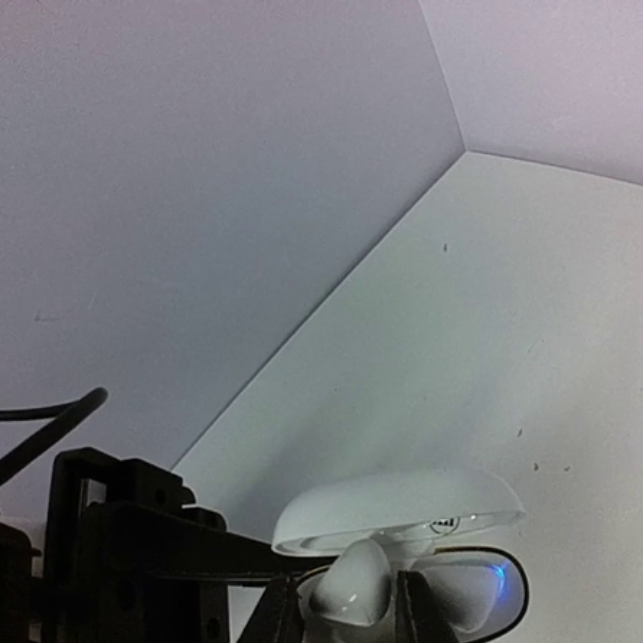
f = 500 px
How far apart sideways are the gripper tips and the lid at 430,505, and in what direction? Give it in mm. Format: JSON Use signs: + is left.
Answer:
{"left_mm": -16}
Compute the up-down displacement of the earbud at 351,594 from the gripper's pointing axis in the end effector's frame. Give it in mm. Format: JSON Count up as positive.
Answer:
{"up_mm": 3}
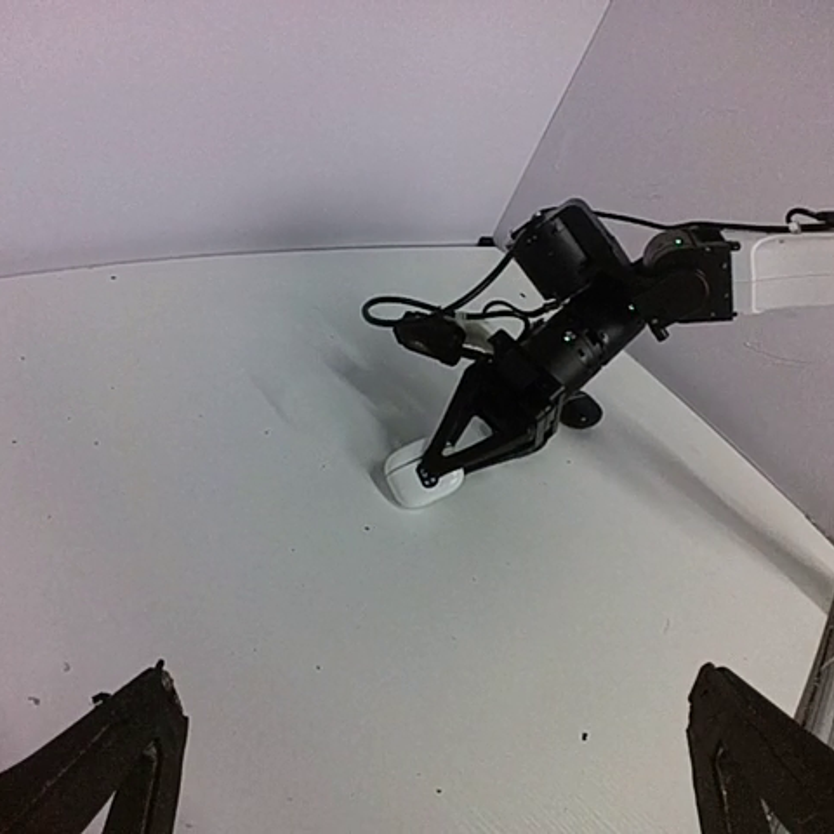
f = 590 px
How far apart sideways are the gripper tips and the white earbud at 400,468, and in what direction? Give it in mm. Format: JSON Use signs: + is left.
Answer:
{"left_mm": 30}
